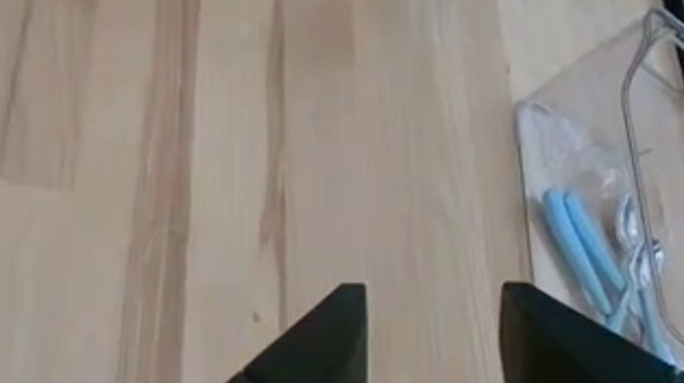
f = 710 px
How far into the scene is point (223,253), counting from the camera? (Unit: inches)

Close to 11.4 inches.

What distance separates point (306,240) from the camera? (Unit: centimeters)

Close to 31.8 centimeters.

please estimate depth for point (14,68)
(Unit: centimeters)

Somewhere near 25.9 centimeters.

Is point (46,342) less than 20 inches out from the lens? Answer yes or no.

yes

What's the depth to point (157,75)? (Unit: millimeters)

Its depth is about 297 millimeters.

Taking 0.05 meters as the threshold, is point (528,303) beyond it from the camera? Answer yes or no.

yes

